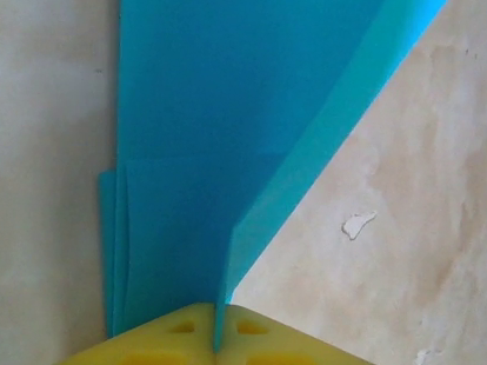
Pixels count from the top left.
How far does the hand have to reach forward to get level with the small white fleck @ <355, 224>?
Roughly 4.2 centimeters.
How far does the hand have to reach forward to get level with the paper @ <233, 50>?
Roughly 1.9 centimeters.
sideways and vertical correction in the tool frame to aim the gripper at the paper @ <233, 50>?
The gripper should go 0.3 centimeters to the right and 5.2 centimeters up.
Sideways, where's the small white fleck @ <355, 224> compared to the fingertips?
Around 4.0 centimeters to the right.
